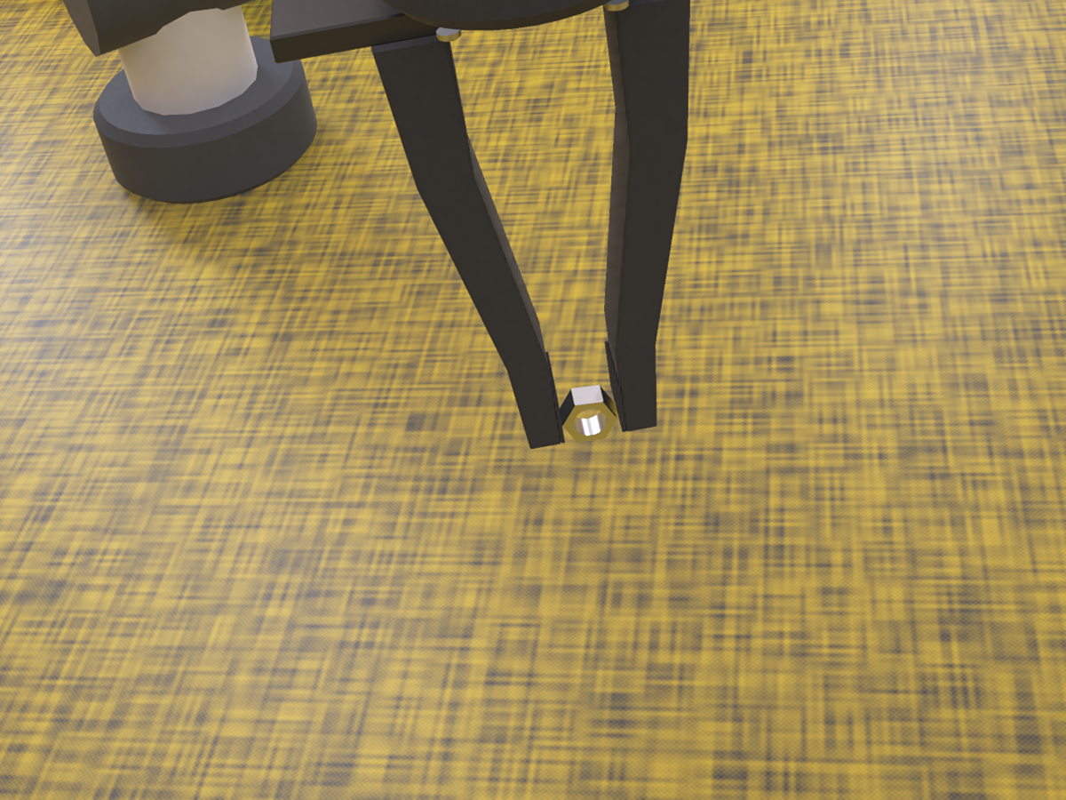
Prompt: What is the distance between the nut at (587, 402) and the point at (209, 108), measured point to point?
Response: It's about 0.329 m.

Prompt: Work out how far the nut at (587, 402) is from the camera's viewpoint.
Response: About 0.385 m.

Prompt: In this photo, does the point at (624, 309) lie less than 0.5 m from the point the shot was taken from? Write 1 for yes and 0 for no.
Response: 1

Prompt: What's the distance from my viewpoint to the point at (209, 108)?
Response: Around 0.648 m.

